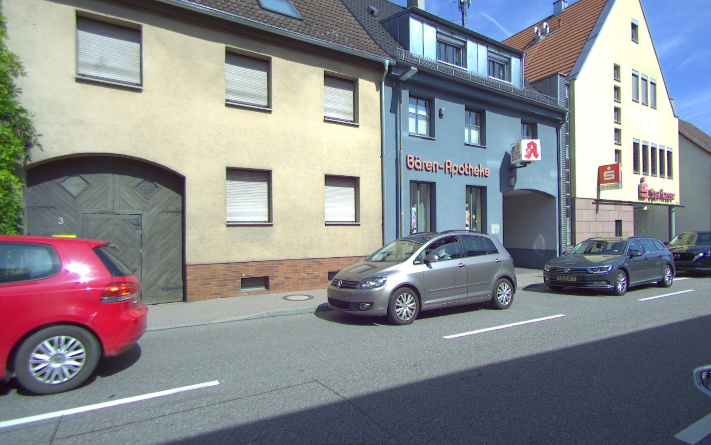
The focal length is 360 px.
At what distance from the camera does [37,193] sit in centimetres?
686

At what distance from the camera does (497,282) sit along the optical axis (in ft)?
24.3

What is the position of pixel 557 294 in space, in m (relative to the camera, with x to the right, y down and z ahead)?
(4.92, 1.64, 8.99)

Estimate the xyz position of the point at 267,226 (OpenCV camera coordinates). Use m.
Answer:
(-2.20, 0.03, 8.78)

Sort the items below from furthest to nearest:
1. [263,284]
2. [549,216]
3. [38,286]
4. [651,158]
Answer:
[651,158] > [549,216] > [263,284] > [38,286]

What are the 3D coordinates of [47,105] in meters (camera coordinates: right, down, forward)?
(-5.70, -2.11, 6.69)

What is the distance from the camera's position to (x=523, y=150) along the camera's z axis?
12.7 m

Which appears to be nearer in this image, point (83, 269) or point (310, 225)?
point (83, 269)

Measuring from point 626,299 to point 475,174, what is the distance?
19.6 ft

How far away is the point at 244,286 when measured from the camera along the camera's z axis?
8776 millimetres

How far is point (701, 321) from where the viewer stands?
584cm

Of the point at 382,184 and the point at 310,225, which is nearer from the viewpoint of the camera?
the point at 310,225

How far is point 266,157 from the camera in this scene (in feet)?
28.9

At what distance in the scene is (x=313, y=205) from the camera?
9.44 metres

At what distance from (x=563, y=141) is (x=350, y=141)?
10.8 meters

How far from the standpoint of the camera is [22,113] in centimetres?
646

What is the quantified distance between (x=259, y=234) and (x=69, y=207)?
12.1 feet

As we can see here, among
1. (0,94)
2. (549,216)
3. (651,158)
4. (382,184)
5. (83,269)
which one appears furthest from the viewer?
(651,158)

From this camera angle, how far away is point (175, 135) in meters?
7.79

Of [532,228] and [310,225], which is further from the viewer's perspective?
[532,228]

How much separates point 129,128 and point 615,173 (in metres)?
18.4

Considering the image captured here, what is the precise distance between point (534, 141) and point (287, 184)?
8.97 m

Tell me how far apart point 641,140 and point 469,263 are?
1858 centimetres
